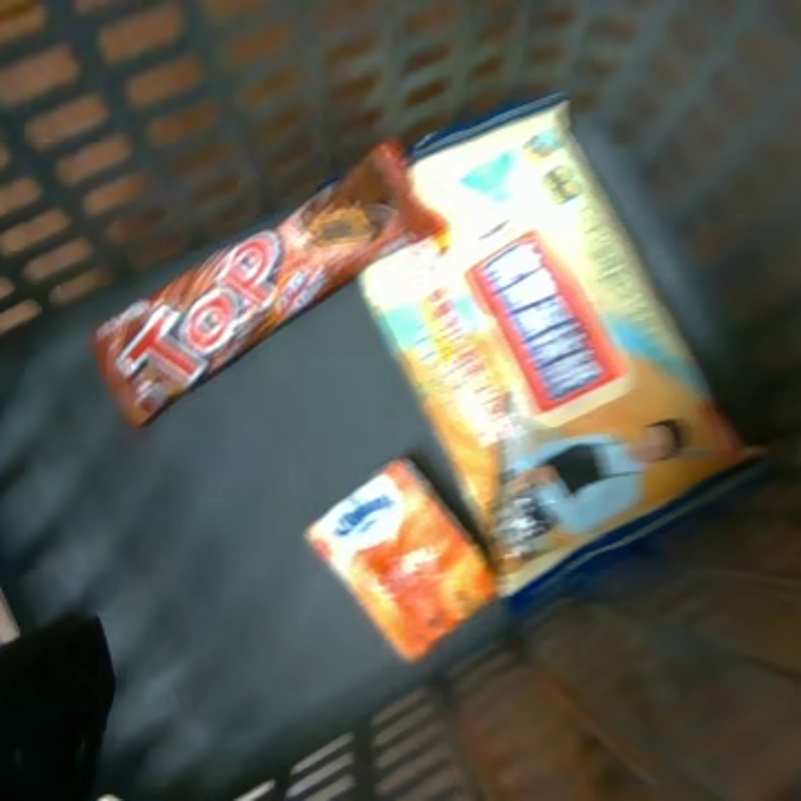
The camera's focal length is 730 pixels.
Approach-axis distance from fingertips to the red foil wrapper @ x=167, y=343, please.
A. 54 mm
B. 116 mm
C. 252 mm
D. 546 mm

C. 252 mm

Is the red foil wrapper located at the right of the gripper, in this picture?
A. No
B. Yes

A. No

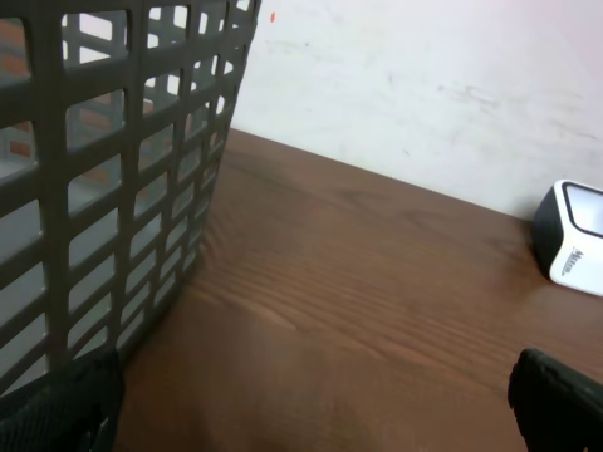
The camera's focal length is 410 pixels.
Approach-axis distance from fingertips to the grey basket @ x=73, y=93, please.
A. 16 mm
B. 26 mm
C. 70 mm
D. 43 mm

D. 43 mm

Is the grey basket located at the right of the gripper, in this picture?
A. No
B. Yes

A. No

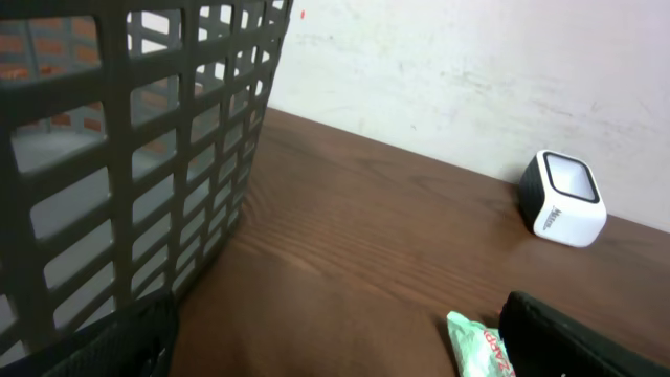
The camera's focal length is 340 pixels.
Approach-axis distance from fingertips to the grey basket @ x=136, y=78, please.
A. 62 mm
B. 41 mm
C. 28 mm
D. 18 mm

B. 41 mm

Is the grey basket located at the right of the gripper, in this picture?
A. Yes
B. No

B. No

